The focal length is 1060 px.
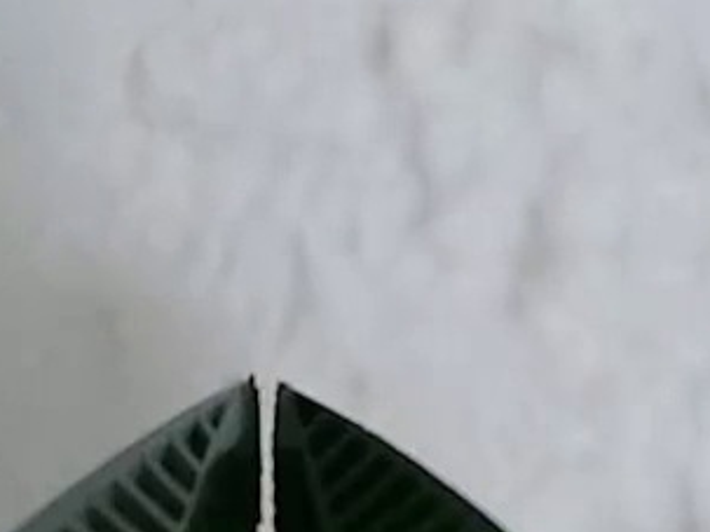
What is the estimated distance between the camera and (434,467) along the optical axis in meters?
0.185

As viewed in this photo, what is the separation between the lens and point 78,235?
0.676ft

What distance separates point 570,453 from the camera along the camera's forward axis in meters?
0.182

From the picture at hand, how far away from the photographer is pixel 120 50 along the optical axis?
0.216m

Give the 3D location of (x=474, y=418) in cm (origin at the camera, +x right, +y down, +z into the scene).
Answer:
(2.1, 2.6, 18.6)

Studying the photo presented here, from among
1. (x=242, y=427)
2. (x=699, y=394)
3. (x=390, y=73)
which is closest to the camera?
(x=242, y=427)

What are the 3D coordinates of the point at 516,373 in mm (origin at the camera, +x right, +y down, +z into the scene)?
(28, 19, 187)

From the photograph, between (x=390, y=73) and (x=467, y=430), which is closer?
(x=467, y=430)

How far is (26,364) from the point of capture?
0.657 ft

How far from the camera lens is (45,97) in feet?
0.707

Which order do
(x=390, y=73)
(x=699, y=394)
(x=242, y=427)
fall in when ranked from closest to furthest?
(x=242, y=427)
(x=699, y=394)
(x=390, y=73)

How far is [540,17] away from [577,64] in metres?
0.012

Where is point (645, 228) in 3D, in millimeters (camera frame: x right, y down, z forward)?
(52, -7, 191)

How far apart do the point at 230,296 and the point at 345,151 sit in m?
0.035

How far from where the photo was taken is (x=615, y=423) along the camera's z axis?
183 mm

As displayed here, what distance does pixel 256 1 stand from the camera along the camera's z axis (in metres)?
0.215

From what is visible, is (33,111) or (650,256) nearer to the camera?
(650,256)

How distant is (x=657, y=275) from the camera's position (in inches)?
7.41

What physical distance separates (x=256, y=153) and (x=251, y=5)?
33 millimetres

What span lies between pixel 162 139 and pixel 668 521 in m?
0.116

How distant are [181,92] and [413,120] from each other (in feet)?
0.156

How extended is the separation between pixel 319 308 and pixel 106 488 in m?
0.092
